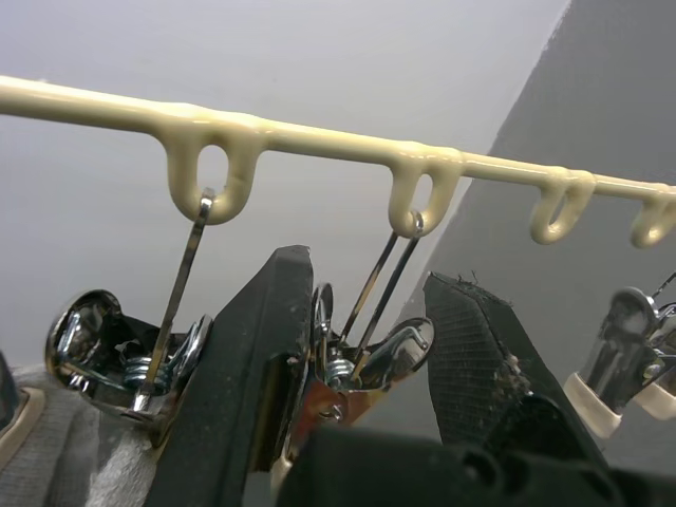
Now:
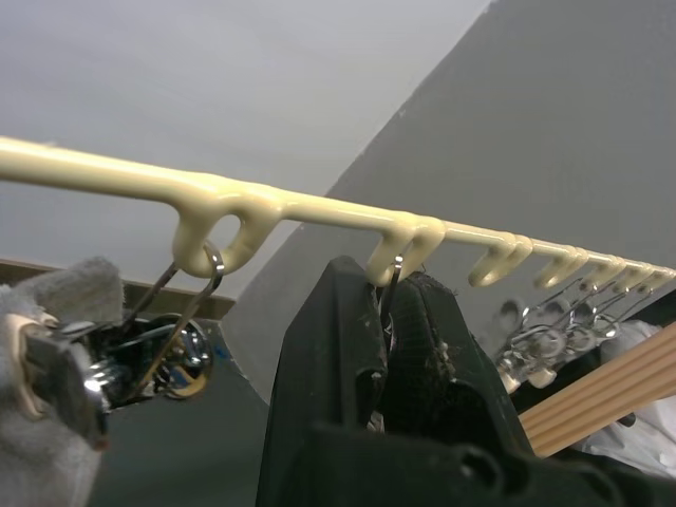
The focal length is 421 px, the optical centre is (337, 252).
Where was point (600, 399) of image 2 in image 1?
out of view
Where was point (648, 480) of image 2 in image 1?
on the gripper
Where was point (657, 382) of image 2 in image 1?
out of view
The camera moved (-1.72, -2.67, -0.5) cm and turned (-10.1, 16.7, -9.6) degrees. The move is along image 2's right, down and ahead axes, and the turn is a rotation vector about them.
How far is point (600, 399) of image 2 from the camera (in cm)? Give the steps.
Match in image 1: out of view, so can't triangulate
Depth ≈ 42.9 cm
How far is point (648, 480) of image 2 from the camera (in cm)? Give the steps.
Match in image 1: it moves with the camera, so can't triangulate
Depth ≈ 5.3 cm
